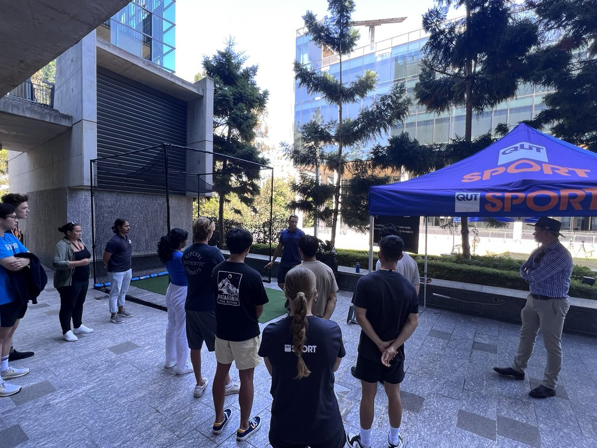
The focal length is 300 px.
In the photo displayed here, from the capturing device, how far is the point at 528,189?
10.6 feet

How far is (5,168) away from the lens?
1950 centimetres

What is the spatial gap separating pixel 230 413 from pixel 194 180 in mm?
8648

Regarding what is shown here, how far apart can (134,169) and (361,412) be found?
9.15m

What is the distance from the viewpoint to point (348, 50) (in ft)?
33.6

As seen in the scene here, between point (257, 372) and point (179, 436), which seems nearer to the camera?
point (179, 436)

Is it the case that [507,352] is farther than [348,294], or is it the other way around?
[348,294]

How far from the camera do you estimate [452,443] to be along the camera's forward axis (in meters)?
2.37

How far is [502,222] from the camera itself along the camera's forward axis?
821 cm

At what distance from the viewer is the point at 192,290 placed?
106 inches

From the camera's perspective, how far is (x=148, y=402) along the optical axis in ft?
9.17

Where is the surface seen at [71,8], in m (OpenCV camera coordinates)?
(-2.16, -2.04, 2.80)

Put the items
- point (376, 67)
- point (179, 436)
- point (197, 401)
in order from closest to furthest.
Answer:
1. point (179, 436)
2. point (197, 401)
3. point (376, 67)

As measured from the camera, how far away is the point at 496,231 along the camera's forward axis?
27512 millimetres

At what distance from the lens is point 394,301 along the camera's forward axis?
81.1 inches

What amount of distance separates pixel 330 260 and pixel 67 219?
6844mm

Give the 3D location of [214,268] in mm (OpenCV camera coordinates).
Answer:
(-651, 344, 2294)

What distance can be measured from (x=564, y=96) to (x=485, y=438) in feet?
25.2

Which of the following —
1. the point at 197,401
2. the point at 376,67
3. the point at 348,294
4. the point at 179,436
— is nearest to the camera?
the point at 179,436

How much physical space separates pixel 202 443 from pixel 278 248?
368cm

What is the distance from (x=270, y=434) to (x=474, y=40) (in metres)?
10.00

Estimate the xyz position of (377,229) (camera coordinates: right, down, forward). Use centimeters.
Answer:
(159, 12, 601)

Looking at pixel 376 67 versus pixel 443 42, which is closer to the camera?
pixel 443 42
